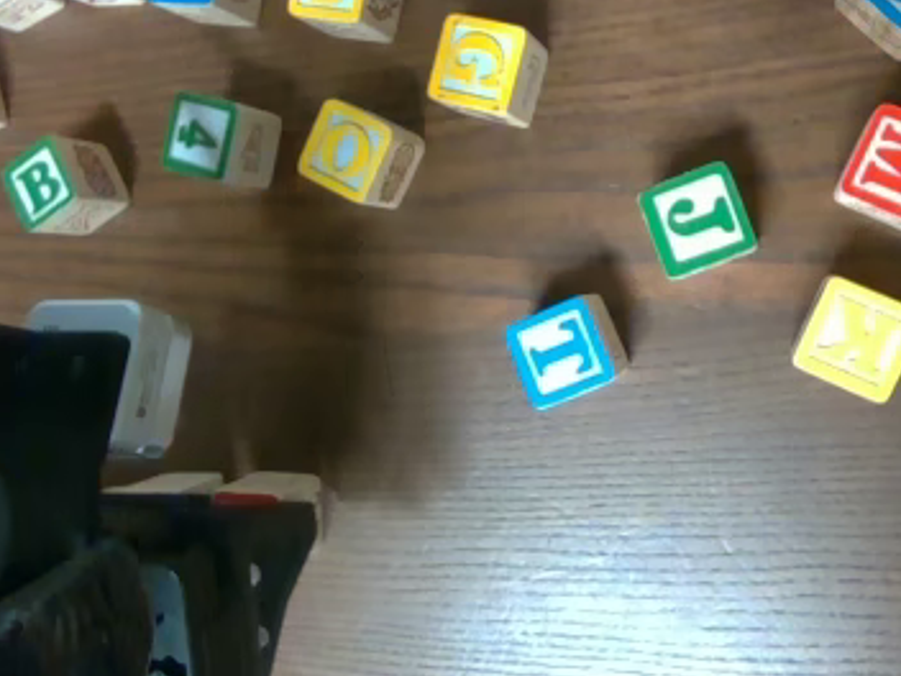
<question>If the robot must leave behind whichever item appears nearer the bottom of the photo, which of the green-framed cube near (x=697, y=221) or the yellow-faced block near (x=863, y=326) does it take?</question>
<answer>the green-framed cube</answer>
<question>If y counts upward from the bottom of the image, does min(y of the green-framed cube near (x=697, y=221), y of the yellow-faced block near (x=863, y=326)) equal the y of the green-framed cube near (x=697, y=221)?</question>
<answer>no</answer>
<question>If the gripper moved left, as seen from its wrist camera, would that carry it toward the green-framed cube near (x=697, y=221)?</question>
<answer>no</answer>
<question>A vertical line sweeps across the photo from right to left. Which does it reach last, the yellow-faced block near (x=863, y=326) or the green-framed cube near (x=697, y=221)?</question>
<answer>the green-framed cube</answer>
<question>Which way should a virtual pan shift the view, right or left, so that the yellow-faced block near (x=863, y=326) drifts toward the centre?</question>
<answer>right</answer>
